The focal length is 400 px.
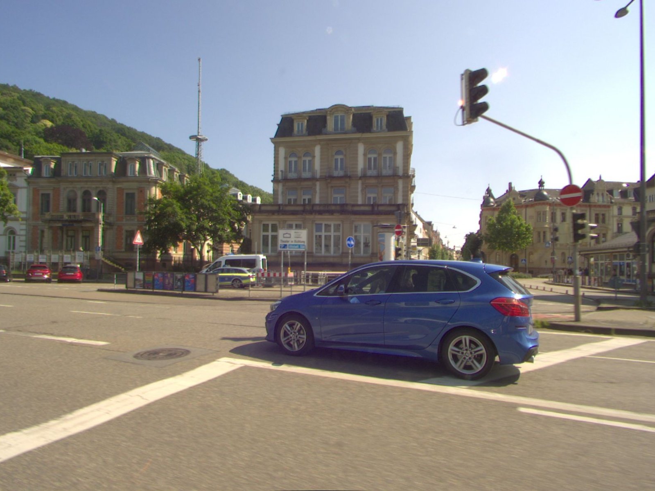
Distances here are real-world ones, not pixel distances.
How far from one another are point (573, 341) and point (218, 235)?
1346 inches

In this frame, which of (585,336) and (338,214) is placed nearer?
(585,336)

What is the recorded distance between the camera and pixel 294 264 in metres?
38.0

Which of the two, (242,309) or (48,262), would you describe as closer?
(242,309)

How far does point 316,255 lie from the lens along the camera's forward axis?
3816 centimetres

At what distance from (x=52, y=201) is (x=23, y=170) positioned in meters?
5.15

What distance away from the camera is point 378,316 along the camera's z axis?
5793 millimetres

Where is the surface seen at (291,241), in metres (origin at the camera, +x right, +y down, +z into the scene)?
(-1.70, -0.19, 19.04)

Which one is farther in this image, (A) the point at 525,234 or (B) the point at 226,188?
(A) the point at 525,234

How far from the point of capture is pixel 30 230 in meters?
46.3

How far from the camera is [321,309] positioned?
626 cm

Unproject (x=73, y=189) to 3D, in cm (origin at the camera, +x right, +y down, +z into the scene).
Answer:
(-2950, -623, 4600)

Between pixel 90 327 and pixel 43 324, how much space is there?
4.01ft

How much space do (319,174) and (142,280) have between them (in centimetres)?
2714

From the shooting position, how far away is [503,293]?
5.20 meters

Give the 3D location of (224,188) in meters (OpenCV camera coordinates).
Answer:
(-10.87, -5.71, 42.06)

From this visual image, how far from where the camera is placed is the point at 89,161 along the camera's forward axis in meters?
45.9

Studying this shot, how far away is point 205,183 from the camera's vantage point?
131 feet

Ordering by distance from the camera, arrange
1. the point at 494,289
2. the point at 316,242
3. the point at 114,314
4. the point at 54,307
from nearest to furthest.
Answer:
1. the point at 494,289
2. the point at 114,314
3. the point at 54,307
4. the point at 316,242

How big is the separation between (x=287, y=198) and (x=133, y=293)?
27.5 metres

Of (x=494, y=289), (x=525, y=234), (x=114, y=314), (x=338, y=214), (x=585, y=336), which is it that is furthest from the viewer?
(x=525, y=234)

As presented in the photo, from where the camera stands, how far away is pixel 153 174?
46.2 metres

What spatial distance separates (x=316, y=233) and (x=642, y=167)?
26.0 metres
